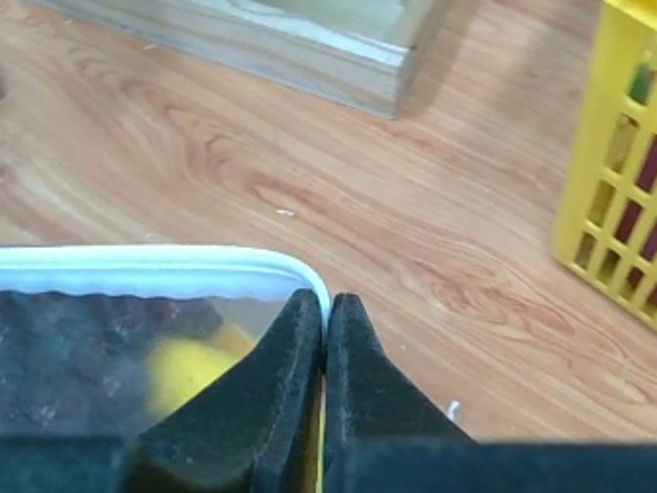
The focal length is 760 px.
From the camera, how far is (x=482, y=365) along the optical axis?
413 millimetres

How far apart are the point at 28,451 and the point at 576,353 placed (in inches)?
16.23

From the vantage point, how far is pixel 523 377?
0.409 meters

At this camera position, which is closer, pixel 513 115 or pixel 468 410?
pixel 468 410

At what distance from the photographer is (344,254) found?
0.447 meters

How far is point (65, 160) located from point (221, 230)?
0.373ft

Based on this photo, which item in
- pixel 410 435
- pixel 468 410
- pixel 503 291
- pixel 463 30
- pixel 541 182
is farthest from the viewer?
pixel 463 30

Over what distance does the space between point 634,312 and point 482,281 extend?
8.5 centimetres

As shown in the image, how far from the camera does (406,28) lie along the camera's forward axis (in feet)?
1.516

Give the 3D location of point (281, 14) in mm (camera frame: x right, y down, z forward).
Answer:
(-29, -144, 467)

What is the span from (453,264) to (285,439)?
37.0 centimetres

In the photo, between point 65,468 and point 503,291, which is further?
point 503,291

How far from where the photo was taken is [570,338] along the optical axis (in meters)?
0.419

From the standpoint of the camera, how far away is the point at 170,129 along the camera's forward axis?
0.490 metres

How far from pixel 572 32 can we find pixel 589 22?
0.017m

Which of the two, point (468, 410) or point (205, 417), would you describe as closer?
point (205, 417)

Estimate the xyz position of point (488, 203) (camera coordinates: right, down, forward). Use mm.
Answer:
(98, -26, 461)

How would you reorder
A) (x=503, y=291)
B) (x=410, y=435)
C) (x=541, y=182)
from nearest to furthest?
(x=410, y=435) < (x=503, y=291) < (x=541, y=182)

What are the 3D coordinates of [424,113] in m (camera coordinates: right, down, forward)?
(0.063, -0.087, 0.493)

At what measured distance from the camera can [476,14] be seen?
535 millimetres

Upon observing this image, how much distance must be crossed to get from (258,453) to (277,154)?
0.413m

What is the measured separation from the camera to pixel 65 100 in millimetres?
502

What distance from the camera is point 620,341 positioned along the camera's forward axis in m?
0.418
